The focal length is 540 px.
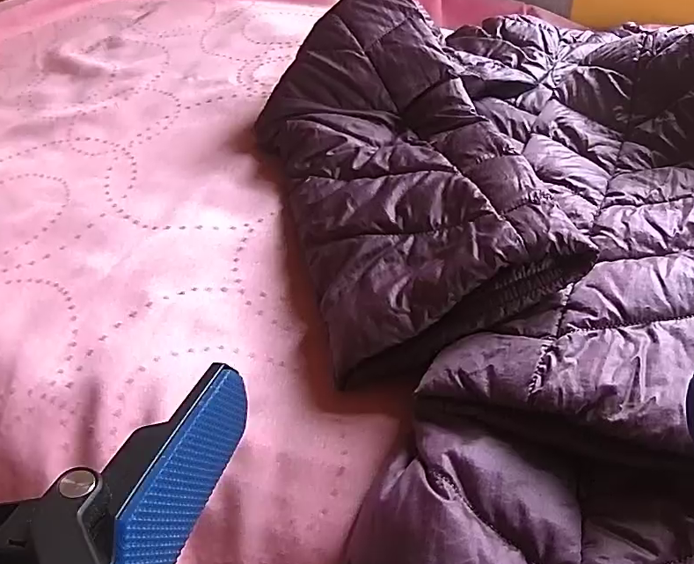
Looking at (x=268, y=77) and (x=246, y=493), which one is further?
(x=268, y=77)

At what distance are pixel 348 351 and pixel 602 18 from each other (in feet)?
3.223

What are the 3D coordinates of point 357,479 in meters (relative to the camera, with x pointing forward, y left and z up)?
(0.209, -0.001, -0.079)

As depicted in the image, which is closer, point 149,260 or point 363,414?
point 363,414

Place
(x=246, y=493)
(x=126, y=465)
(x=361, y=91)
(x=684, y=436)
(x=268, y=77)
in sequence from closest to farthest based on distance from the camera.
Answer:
(x=126, y=465) < (x=684, y=436) < (x=246, y=493) < (x=361, y=91) < (x=268, y=77)

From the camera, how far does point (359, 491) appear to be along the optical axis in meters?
0.206

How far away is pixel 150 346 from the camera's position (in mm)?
254

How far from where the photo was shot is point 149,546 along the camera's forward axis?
0.078 m

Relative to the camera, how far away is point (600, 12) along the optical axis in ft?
2.907

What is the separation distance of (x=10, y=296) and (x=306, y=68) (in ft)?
0.836

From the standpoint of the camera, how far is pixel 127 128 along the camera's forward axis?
397 mm

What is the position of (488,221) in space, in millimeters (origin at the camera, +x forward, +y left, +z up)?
(238, -64, 27)

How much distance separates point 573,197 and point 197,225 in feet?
0.720

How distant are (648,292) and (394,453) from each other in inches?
5.14

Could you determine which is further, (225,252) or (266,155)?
(266,155)

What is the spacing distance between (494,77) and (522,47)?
0.315ft

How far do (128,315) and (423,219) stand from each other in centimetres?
16.0

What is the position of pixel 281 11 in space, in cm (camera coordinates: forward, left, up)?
(51.9, 8.0, 27.7)

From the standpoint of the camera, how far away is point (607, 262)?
23.3 centimetres

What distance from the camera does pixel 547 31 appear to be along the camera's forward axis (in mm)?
450

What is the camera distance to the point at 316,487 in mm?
209

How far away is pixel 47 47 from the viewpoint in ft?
1.602

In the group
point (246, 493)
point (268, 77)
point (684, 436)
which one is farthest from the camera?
point (268, 77)
